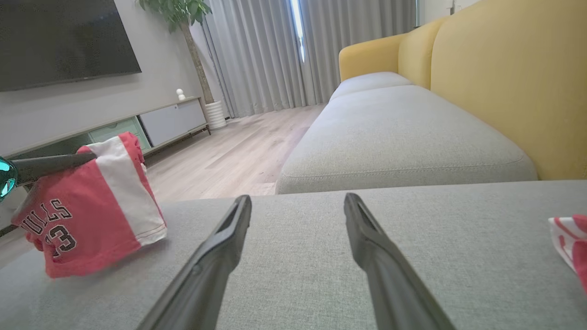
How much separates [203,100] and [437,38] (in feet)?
9.744

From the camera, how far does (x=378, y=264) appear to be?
69 mm

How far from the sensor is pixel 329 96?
138.65 inches

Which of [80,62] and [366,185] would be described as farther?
[80,62]

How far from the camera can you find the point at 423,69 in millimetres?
1386

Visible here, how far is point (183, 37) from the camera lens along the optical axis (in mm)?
3221

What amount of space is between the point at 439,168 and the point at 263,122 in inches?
110.71

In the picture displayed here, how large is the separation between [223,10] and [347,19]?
1792 mm

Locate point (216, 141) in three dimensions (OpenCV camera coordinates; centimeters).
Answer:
(-86.7, -25.7, 261.6)

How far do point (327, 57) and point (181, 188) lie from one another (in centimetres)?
274.6

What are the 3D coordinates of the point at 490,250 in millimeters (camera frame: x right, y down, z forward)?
(180, 77, 198)

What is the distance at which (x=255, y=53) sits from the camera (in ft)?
11.715

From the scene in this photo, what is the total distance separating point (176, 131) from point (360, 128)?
235.0cm

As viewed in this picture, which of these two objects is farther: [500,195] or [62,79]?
[62,79]

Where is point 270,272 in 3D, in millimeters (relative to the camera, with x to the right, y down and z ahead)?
(-23, 107, 221)

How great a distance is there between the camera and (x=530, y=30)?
474 mm

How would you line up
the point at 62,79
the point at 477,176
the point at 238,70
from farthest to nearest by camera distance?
the point at 238,70, the point at 62,79, the point at 477,176

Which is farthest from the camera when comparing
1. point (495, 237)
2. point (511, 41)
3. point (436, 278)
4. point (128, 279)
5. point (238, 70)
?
point (238, 70)

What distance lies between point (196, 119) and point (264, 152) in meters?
1.416

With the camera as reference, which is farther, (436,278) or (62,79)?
(62,79)

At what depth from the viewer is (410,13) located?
2898 mm

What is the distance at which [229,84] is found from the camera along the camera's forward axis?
3.849 metres

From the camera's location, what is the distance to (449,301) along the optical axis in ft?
0.529
